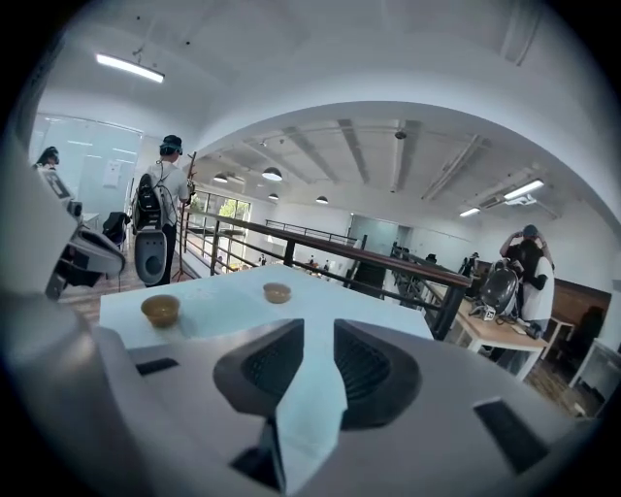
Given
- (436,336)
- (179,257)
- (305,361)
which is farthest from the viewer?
(179,257)

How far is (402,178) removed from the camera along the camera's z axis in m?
4.538

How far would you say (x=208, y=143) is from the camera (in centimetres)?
186.4

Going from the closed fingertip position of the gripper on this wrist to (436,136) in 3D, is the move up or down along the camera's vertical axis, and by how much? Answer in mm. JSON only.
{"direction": "up", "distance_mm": 2410}

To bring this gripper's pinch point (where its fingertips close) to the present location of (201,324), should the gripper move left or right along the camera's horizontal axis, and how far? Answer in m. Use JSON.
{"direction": "left", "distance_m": 0.326}

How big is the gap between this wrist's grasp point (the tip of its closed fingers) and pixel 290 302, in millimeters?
529

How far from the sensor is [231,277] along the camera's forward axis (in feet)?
2.194

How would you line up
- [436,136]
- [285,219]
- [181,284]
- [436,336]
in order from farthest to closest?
[285,219], [436,136], [436,336], [181,284]

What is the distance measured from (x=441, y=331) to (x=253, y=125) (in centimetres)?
263.3

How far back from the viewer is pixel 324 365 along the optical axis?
1.033 feet

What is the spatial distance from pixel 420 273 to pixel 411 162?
4.300 metres

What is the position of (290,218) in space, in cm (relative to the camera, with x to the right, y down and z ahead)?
(-120.6, -133.1, 666.8)

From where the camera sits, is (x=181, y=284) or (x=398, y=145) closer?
(x=181, y=284)

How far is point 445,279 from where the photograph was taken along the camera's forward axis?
2.342ft

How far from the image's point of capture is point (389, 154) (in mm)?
3620

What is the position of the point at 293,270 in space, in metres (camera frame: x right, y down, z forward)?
(-0.160, 0.158, 1.001)

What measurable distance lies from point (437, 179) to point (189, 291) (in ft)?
18.600

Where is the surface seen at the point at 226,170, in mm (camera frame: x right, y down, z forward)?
(-3714, -3187, 5088)

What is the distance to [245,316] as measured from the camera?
43.2 centimetres

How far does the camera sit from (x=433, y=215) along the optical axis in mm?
4705

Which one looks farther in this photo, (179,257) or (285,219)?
(285,219)

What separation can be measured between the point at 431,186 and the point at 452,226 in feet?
5.975

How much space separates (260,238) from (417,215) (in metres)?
6.908

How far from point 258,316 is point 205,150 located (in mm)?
3241

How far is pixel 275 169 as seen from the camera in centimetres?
334.9

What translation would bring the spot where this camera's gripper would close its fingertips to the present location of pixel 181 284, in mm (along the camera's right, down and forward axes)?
(-543, 99, 358)

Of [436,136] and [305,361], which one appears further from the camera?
[436,136]
